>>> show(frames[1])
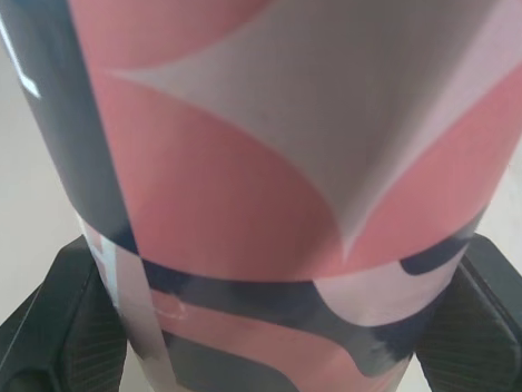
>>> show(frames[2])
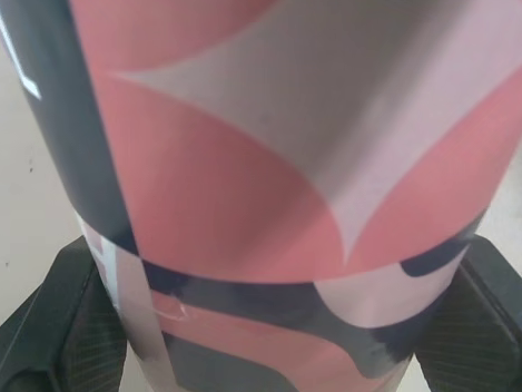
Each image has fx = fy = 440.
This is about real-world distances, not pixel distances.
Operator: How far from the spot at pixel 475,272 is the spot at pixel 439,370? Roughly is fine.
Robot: 2 cm
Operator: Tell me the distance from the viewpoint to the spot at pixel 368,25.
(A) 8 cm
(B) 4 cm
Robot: B
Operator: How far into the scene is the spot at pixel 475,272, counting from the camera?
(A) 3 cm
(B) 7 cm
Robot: B
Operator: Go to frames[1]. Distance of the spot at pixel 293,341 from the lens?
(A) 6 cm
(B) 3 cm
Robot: A
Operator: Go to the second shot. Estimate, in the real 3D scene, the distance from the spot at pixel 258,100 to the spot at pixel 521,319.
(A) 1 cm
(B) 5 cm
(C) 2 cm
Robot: B
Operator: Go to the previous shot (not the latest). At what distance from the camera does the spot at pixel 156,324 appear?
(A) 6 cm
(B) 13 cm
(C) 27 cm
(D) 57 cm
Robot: A
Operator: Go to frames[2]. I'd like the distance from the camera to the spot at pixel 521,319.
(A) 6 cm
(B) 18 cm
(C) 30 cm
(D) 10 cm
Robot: A
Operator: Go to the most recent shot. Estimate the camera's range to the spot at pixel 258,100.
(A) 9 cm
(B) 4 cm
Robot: B
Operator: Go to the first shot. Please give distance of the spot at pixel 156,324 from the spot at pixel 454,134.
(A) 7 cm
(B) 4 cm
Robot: B
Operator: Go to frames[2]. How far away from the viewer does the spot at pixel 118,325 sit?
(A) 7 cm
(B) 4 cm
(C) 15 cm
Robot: A
